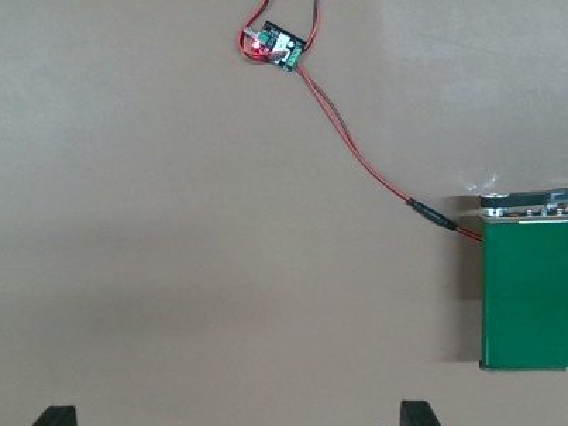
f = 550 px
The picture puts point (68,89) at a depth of 23.4 in.
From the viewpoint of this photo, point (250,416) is 25.4 in away.
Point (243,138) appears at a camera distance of 23.5 in.
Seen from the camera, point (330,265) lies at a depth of 24.2 in.
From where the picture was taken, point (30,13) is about 23.0 in away.
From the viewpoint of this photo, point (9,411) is 25.9 in away.
